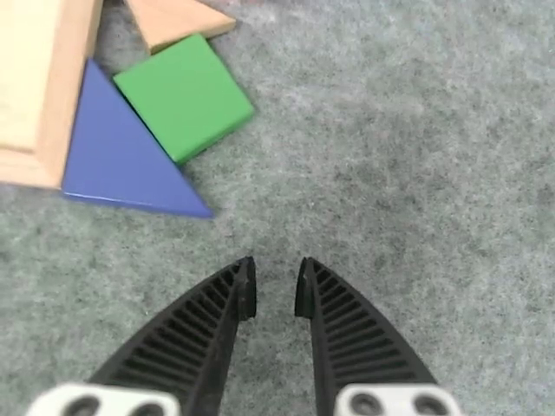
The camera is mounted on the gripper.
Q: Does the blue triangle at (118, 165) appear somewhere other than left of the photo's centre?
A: no
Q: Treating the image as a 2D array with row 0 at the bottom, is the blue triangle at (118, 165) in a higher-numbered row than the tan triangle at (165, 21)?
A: no
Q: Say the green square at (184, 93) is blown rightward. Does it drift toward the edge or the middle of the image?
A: the middle
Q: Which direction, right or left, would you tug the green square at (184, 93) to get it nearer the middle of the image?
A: right
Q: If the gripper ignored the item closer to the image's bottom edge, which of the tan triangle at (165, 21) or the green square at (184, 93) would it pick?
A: the tan triangle
